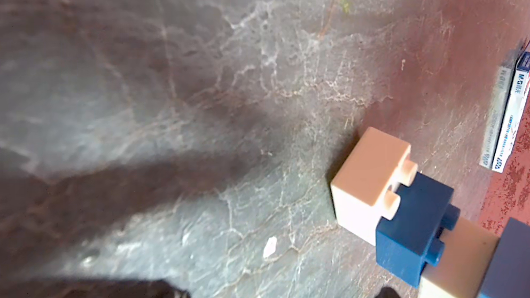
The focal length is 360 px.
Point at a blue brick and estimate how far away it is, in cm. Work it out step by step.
Location: (408, 244)
Edges: (391, 272), (442, 183)
Apparent size = √((442 - 391)² + (272 - 183)²) = 103 px
Physical size ≈ 4.1 cm
Distance = focal length × physical size / apparent size = 360 × 4.1 / 103 = 14.3 cm
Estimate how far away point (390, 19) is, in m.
0.15
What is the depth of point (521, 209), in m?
0.68
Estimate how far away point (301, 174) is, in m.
0.13
